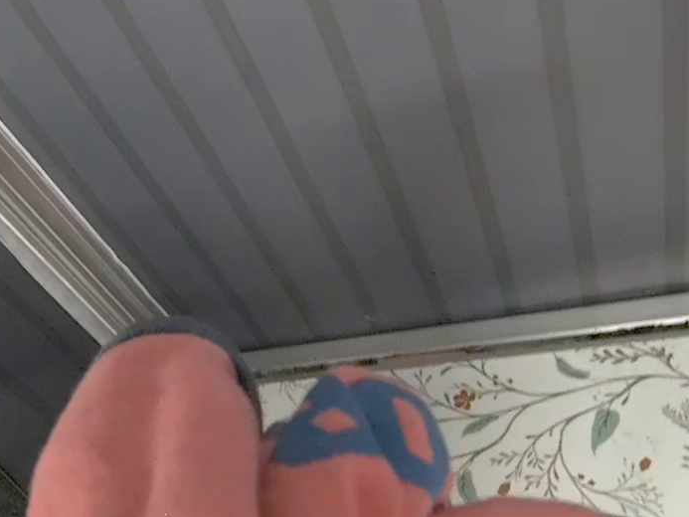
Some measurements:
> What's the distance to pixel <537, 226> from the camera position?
51.8 cm
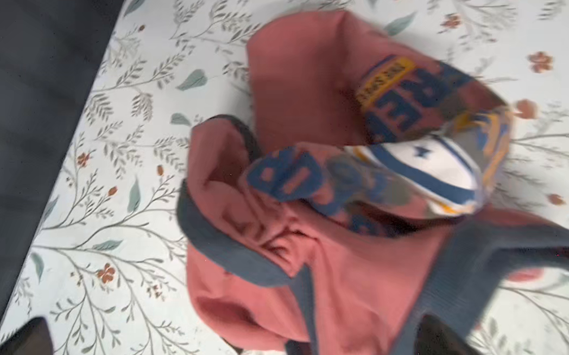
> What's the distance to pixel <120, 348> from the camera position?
30.7 cm
